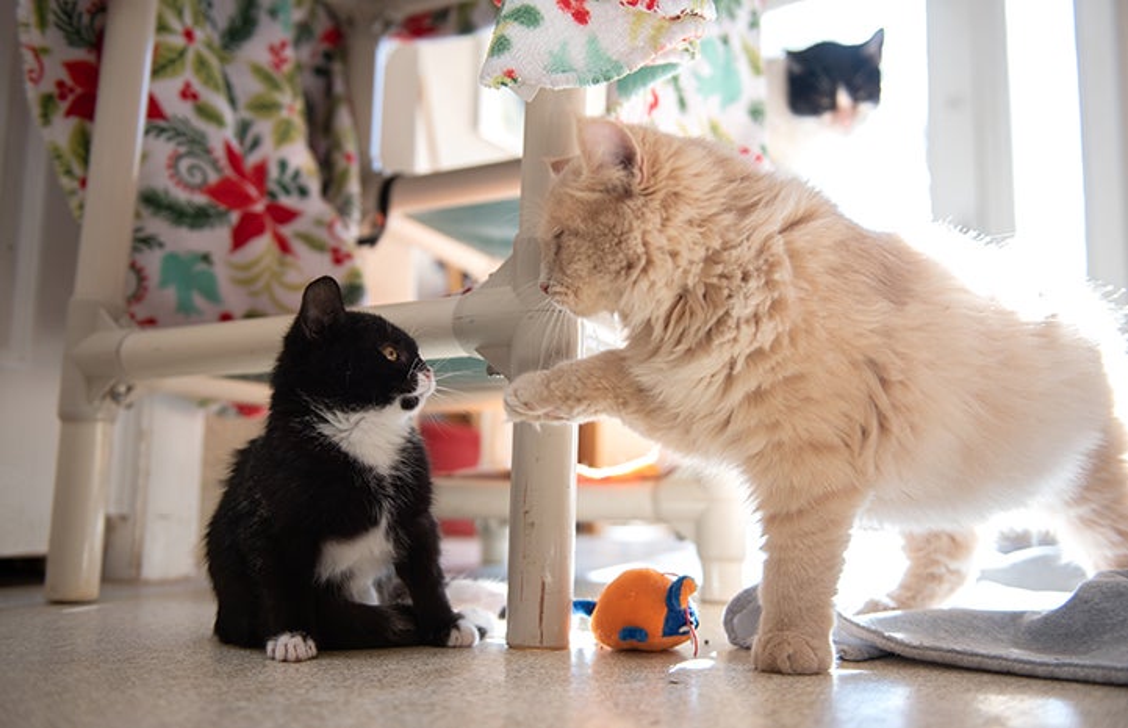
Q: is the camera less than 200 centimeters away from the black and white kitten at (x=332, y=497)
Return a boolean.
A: true
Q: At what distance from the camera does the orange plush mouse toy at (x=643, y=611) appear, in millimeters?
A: 934 millimeters
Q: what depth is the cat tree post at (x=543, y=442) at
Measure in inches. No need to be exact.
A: 37 inches
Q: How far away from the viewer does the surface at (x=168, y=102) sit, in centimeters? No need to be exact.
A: 129 centimeters
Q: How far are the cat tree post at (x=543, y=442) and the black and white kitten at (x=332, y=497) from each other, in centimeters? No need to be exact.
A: 14 centimeters
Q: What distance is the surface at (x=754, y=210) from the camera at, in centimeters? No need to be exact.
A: 92 centimeters
